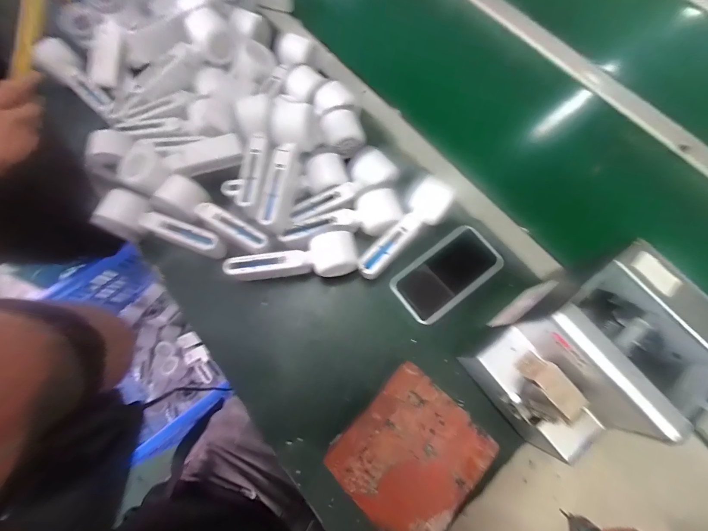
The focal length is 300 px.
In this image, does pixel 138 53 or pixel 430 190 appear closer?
pixel 430 190

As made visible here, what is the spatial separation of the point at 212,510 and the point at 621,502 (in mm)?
502

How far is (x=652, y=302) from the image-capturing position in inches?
10.44

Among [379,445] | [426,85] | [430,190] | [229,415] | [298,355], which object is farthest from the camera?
[426,85]

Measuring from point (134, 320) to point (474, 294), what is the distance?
3.094ft

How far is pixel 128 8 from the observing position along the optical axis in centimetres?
47.3

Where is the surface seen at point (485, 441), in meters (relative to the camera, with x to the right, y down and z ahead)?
(0.141, 0.190, 0.323)

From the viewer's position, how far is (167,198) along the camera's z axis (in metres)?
0.39

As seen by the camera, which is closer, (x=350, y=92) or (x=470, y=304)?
(x=470, y=304)

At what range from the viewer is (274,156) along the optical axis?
37.4 centimetres

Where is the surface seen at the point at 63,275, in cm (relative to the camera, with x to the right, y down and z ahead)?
(-69.4, 2.4, 71.5)

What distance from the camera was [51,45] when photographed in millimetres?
430

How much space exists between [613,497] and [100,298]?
3.749ft

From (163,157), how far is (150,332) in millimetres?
688

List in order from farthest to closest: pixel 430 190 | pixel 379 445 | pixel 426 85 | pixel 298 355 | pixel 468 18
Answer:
pixel 426 85 > pixel 468 18 > pixel 298 355 > pixel 430 190 > pixel 379 445

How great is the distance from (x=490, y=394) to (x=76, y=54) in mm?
782

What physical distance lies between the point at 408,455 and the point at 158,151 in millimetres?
503

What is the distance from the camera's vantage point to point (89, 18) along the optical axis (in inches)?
18.44

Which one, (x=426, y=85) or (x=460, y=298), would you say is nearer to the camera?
(x=460, y=298)

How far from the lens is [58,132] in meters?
0.48

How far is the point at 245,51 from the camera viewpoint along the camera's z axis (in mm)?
448

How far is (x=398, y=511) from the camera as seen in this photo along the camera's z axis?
30.4cm

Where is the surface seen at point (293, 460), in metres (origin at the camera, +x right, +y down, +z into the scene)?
(-0.071, 0.230, 0.353)
